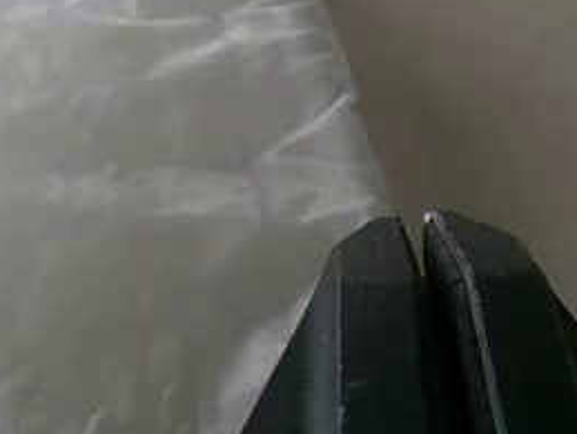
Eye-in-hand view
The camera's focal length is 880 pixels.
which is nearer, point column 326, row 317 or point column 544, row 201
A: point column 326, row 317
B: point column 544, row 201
A
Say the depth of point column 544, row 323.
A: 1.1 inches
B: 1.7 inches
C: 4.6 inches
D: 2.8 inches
D
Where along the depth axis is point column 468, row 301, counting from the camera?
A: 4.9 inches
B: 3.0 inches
B
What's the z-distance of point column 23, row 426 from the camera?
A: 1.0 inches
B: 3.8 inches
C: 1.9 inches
B
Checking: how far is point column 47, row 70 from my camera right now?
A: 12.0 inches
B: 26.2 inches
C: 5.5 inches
C
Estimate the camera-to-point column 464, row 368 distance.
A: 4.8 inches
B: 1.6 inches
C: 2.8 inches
C
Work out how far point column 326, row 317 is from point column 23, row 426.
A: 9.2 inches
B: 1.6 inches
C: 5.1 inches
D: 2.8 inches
B
